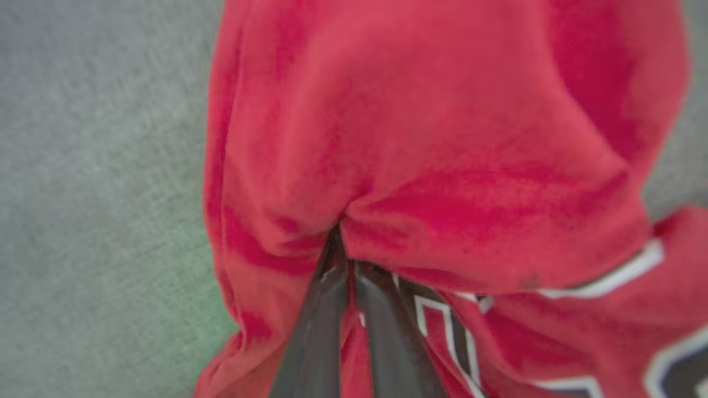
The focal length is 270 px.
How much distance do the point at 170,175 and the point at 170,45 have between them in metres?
0.044

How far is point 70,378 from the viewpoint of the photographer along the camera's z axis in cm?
10.4

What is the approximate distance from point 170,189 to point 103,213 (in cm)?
2.7

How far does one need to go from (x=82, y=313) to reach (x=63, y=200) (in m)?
0.044

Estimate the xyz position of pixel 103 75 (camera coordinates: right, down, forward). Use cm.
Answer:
(-8.5, -4.7, 8.8)

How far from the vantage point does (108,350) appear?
0.335 feet

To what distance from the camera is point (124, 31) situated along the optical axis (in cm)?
8.6

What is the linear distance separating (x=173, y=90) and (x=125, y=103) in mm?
18

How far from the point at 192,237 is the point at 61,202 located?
0.164 feet

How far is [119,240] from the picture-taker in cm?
9.5

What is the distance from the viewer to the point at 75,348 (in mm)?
102

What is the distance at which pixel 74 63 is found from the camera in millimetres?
87

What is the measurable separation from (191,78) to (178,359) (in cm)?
10.5

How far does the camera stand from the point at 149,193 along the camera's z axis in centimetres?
9.3

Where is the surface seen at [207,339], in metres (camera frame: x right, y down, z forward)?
(-0.056, 0.049, 0.103)

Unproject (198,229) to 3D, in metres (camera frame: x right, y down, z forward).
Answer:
(-0.055, 0.006, 0.096)

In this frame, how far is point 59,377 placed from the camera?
0.340 ft

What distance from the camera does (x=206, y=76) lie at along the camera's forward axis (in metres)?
0.088
